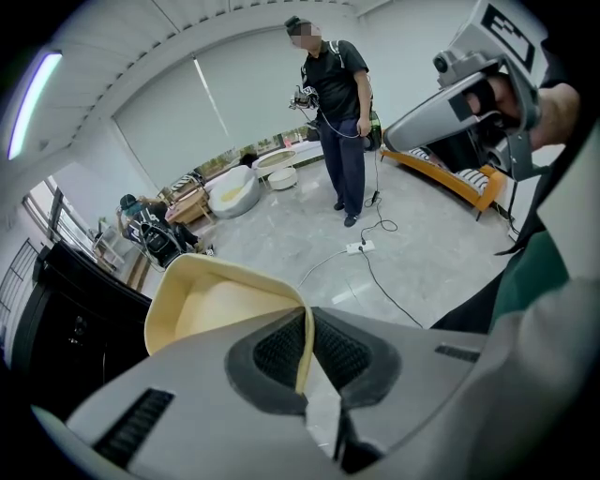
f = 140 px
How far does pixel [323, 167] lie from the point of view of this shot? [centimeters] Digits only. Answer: 231
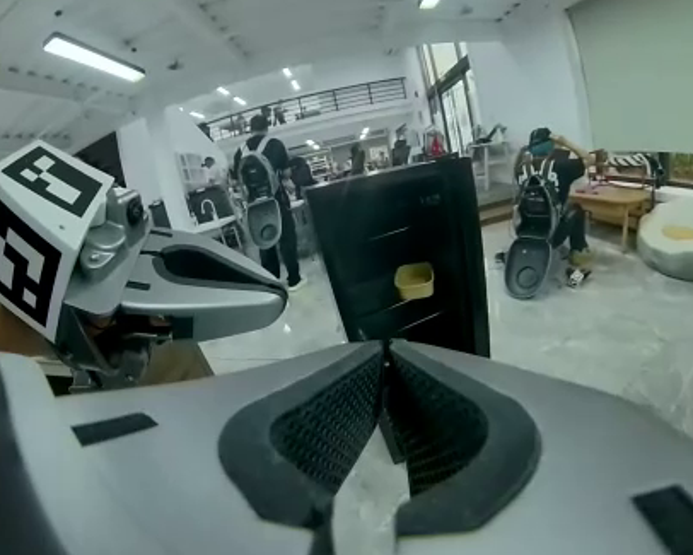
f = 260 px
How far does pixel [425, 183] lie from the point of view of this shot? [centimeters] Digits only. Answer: 62
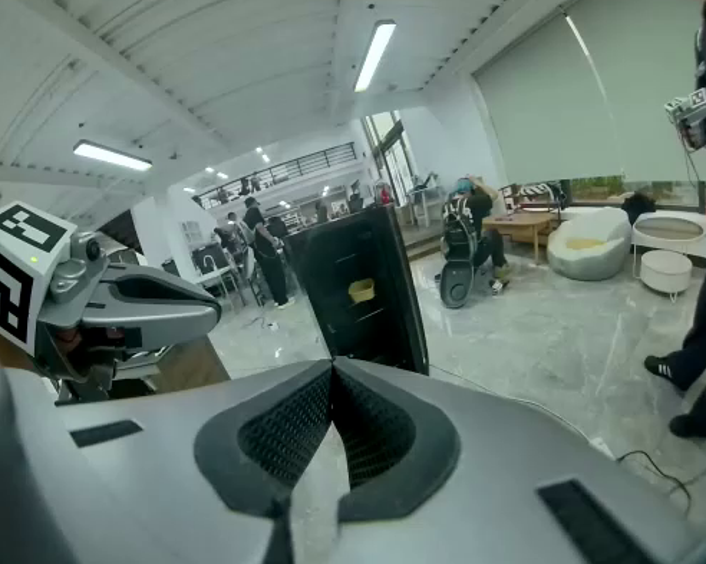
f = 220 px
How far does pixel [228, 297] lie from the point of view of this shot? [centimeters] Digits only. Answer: 346
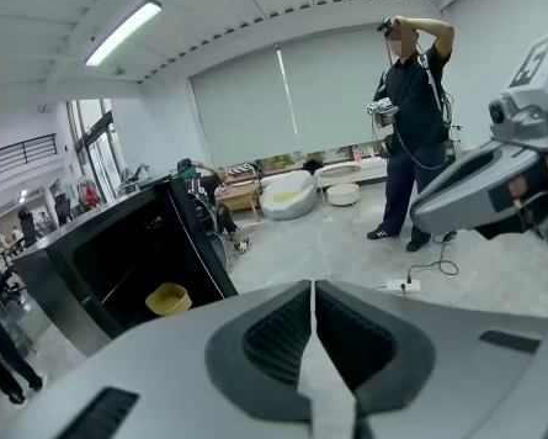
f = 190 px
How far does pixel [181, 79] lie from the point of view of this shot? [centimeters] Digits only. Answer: 269
